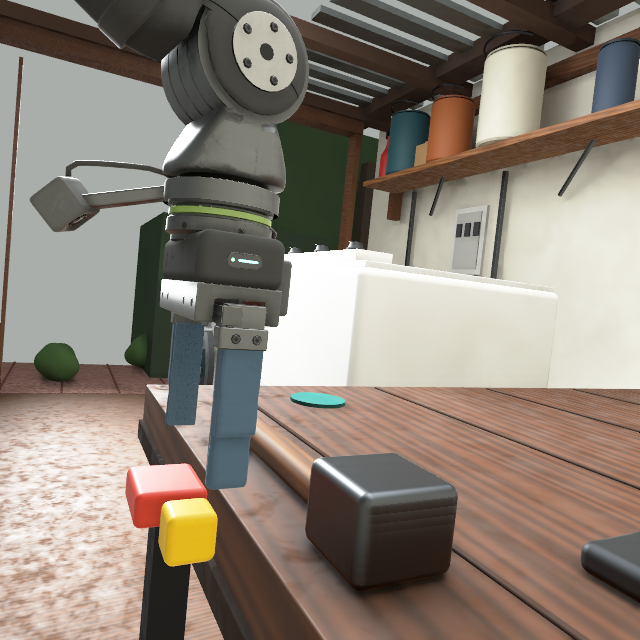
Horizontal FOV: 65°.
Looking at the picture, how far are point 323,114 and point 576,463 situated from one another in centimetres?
431.3

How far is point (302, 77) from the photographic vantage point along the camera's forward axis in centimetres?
29.6

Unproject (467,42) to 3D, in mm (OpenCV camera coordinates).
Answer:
(974, -1832, 3309)

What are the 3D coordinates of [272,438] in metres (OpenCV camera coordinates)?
(-0.047, 0.116, 0.492)

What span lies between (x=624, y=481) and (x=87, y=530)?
1877mm

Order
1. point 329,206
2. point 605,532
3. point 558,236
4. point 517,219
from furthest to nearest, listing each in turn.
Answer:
1. point 329,206
2. point 517,219
3. point 558,236
4. point 605,532

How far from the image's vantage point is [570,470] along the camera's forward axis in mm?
579

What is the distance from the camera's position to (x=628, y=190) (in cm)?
270.0

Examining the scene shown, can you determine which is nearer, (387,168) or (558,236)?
(558,236)

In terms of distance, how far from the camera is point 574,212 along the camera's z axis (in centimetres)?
298.1

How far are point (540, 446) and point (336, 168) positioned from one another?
18.990 feet

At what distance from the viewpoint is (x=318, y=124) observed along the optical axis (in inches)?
175.67

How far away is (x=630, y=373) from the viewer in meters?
2.625

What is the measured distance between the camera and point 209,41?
0.862 ft

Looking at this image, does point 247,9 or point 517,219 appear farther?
point 517,219

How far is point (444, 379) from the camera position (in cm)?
142.7

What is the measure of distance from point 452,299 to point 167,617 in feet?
3.356

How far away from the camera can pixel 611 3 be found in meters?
2.612

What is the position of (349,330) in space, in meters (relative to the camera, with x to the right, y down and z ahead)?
(0.077, 0.027, 1.311)

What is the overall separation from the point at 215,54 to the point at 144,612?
2.753 ft

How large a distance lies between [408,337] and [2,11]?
3.662m

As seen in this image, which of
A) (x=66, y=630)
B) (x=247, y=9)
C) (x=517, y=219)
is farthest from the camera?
(x=517, y=219)

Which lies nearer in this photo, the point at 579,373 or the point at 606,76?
the point at 606,76
